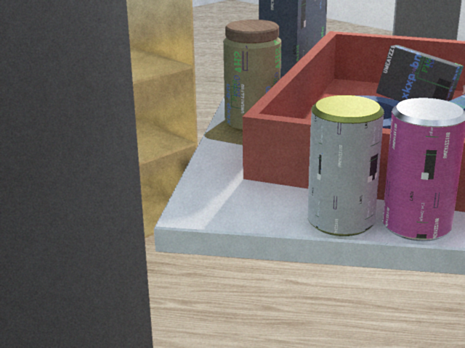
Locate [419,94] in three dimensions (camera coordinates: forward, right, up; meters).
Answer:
(0.920, 0.245, 0.104)

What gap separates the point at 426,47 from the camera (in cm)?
103.8

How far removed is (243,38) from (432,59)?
0.248 metres

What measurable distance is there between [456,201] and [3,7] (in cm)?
53.6

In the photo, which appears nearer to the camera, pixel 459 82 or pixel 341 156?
pixel 341 156

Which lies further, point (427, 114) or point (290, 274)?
point (290, 274)

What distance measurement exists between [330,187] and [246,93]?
0.274 meters

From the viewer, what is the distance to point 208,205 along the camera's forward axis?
2.404 ft

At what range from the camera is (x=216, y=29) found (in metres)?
4.228

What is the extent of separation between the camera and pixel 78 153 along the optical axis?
3.409ft

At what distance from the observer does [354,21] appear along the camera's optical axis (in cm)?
431.1

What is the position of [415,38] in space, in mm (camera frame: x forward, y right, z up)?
(1045, 273, 202)

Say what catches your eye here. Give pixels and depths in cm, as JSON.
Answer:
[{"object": "jar", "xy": [249, 66], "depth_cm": 87.1}]

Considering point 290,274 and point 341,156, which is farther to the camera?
point 290,274

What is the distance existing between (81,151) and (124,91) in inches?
8.78

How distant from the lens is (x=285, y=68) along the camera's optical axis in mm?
1059

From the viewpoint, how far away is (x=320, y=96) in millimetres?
1034

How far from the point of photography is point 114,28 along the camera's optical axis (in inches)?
46.03
